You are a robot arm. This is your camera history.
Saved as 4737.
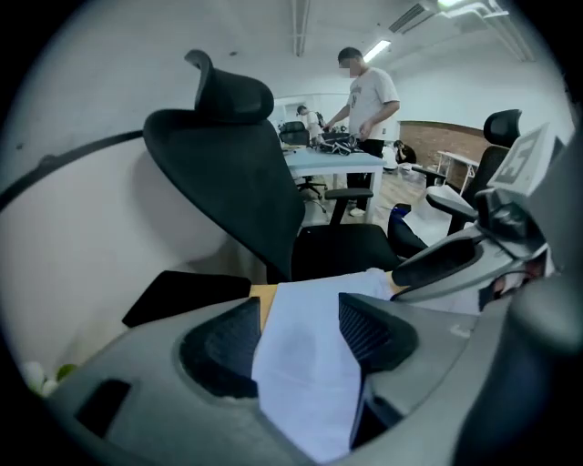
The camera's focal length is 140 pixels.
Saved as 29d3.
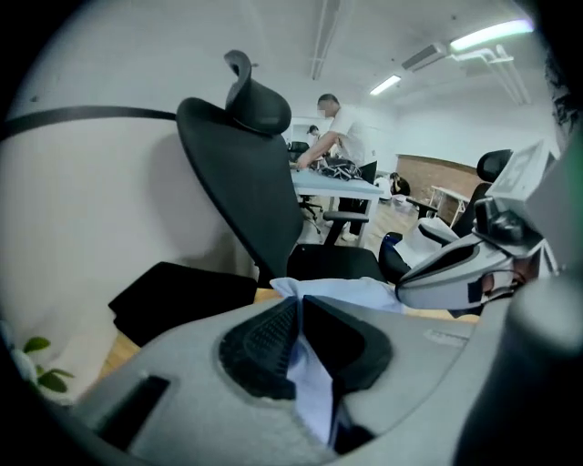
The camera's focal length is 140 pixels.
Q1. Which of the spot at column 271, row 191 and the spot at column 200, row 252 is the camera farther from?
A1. the spot at column 271, row 191

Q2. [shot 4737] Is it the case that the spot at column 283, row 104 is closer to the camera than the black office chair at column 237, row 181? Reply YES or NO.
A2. NO

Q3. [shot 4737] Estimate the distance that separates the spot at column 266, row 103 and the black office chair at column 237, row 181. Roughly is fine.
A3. around 35 centimetres

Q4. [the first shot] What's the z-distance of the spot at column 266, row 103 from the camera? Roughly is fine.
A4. around 36 centimetres

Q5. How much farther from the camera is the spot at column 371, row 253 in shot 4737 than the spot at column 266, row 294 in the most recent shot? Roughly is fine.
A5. 40 centimetres

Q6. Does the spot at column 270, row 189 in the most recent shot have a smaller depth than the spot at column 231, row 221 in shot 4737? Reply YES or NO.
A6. NO

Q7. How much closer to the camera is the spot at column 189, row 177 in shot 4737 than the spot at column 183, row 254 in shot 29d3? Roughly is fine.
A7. 6 centimetres

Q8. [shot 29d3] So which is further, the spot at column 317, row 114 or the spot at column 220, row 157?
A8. the spot at column 317, row 114

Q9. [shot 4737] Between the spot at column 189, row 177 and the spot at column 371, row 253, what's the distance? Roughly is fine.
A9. around 65 centimetres

